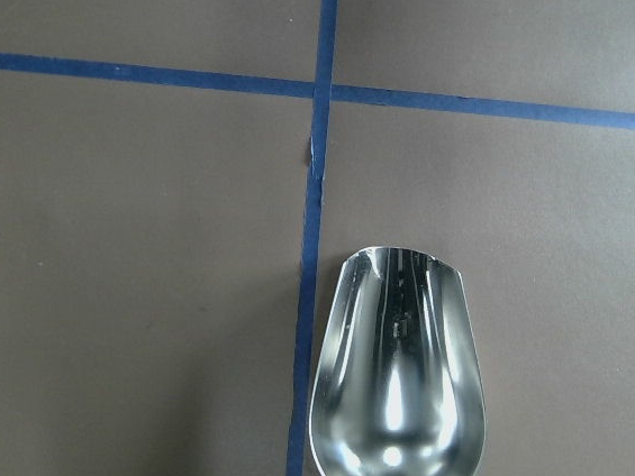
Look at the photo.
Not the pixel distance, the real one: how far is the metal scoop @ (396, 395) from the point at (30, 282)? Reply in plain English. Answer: The point at (30, 282) lies at a distance from the metal scoop @ (396, 395) of about 9 in.
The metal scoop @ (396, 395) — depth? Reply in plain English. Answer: As far as I can tell, the metal scoop @ (396, 395) is 12 in from the camera.
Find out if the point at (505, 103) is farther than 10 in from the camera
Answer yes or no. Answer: yes
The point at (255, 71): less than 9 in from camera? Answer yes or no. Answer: no
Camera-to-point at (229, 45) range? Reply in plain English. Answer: Seen from the camera, the point at (229, 45) lies at a depth of 13 in.
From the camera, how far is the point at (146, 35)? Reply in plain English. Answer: From the viewpoint of this photo, the point at (146, 35) is 12 in away.
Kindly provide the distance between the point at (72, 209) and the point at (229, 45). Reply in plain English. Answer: distance from the point at (72, 209) to the point at (229, 45) is roughly 5 in
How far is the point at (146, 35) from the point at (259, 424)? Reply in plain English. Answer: The point at (259, 424) lies at a distance from the point at (146, 35) of about 10 in.
